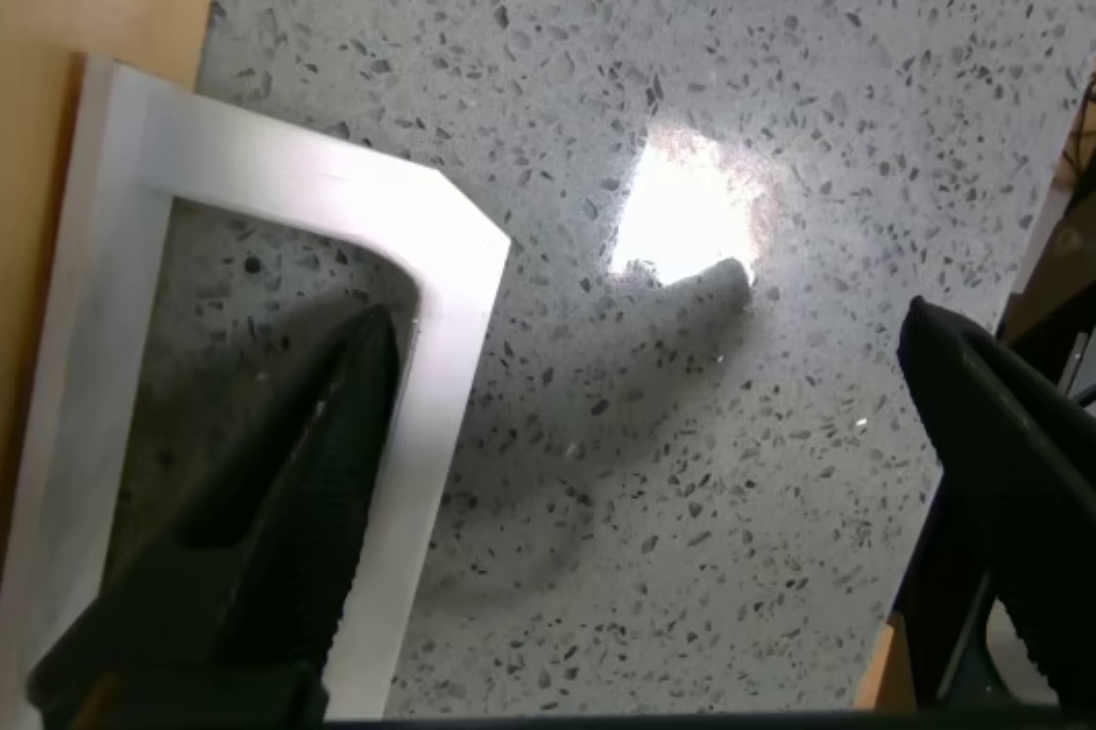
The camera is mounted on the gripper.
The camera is 14.2cm above the countertop.
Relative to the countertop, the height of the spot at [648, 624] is 0.0cm.
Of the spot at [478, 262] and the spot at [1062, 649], the spot at [478, 262] is lower.
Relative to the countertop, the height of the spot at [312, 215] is 2.9cm.
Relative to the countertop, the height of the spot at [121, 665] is 8.2cm.
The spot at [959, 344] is 5.9cm above the countertop.
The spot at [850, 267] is 0.0cm above the countertop.
